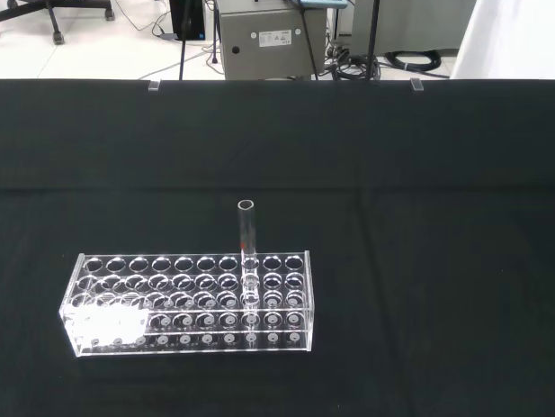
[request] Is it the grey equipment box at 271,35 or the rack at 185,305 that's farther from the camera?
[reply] the grey equipment box
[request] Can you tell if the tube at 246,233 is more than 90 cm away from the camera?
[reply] no
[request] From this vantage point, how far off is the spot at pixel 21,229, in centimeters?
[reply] around 73.7 cm
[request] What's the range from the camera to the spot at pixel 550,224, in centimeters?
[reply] around 76.1 cm
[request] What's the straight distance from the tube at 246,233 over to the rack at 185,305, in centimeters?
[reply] around 11.4 cm
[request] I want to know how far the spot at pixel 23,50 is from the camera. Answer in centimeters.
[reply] around 264.3 cm
